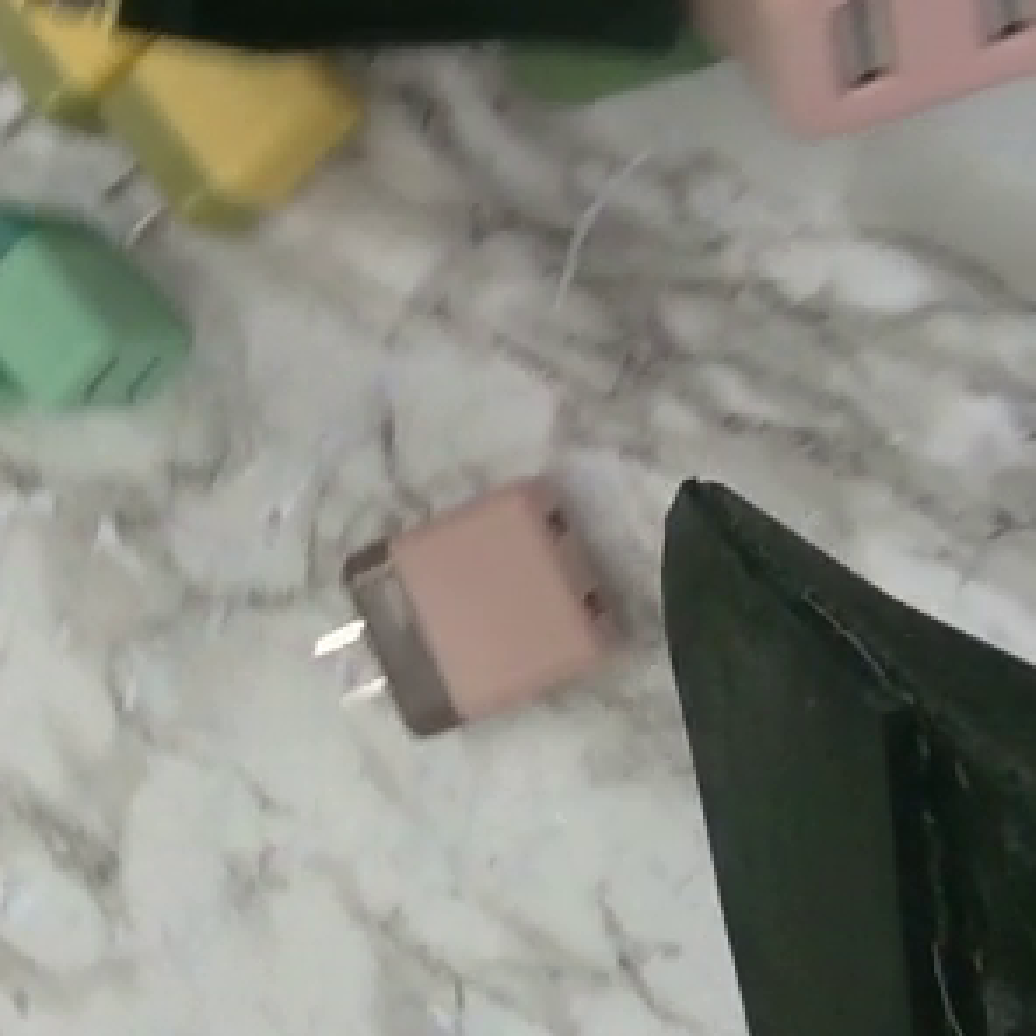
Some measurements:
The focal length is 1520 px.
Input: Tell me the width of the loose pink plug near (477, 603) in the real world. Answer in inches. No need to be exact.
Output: 2
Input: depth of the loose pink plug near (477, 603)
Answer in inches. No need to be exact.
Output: 12
